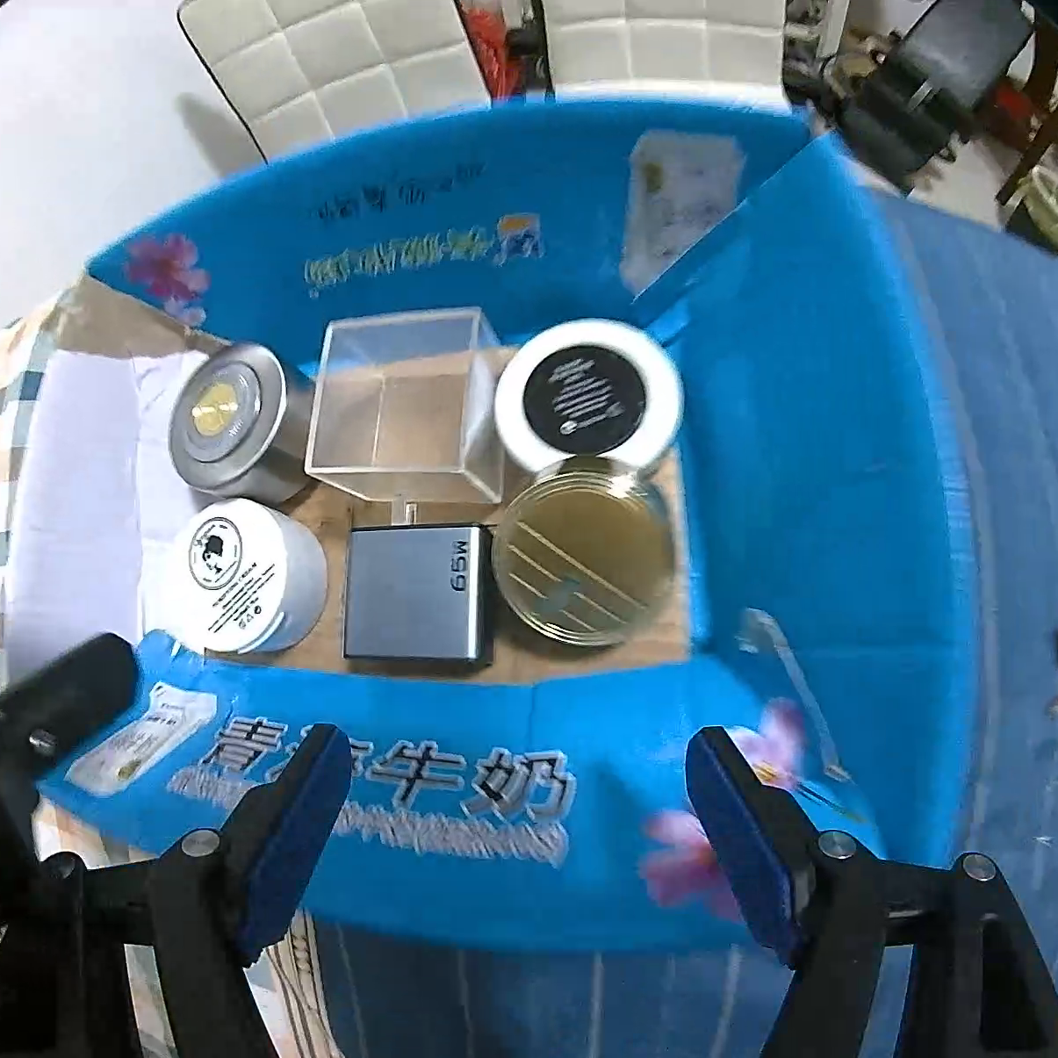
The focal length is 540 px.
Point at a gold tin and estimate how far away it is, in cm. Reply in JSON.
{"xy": [581, 550], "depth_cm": 15.7}
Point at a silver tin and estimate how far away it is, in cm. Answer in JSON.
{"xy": [240, 420], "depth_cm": 17.8}
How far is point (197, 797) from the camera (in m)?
0.152
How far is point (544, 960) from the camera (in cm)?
19.2
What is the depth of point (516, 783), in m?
0.160
